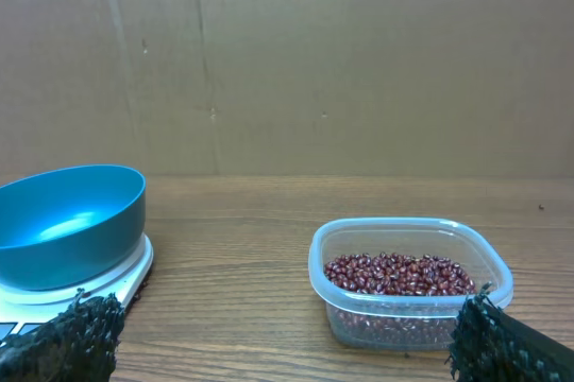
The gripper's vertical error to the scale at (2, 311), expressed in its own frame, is 162 mm down.
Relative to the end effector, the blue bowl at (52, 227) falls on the left.
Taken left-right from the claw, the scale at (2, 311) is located 266 mm left.
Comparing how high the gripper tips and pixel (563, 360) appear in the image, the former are higher.
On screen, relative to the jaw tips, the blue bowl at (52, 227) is higher.
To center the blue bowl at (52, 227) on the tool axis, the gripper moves 279 mm left and 134 mm down.
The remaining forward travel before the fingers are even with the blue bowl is 268 mm.
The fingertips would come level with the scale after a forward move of 165 mm.
